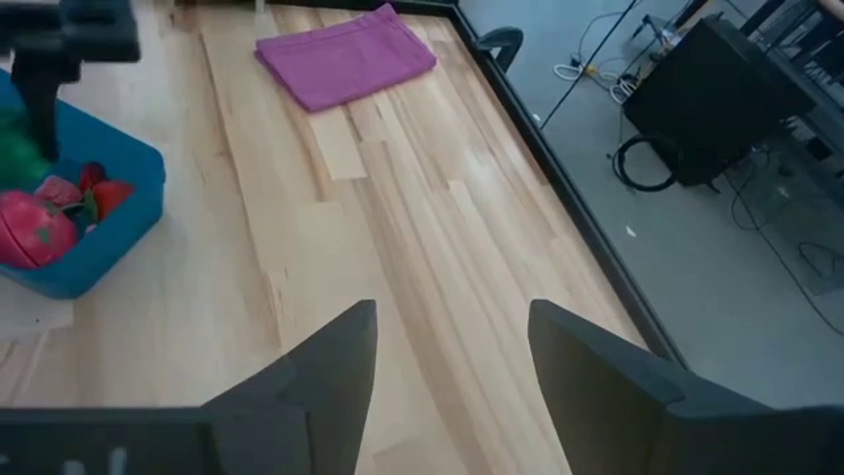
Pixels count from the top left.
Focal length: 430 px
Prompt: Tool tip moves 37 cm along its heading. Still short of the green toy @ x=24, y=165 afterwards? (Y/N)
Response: N

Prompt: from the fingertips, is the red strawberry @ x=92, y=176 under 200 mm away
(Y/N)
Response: N

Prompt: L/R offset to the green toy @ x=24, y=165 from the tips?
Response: left 26 cm

